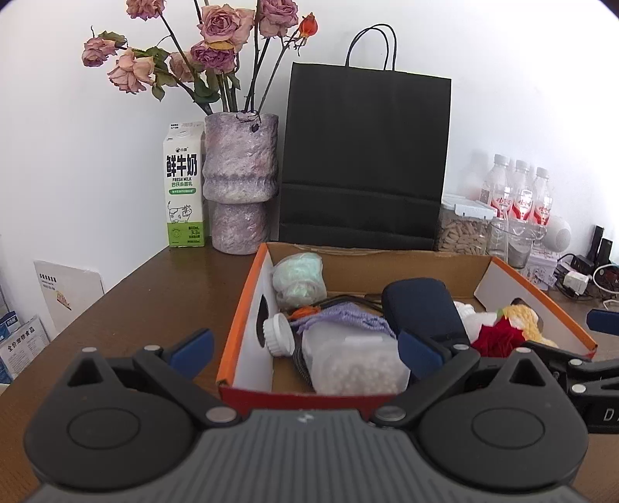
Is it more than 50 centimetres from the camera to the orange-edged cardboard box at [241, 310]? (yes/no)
No
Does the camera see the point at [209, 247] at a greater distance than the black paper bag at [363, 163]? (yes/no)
Yes
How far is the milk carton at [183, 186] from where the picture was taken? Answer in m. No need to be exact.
Somewhere near 0.48 metres.
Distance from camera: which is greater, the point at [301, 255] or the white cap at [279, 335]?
My answer is the point at [301, 255].
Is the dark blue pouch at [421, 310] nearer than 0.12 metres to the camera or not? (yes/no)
No
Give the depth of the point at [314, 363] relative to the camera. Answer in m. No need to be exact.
Around 0.19 metres.
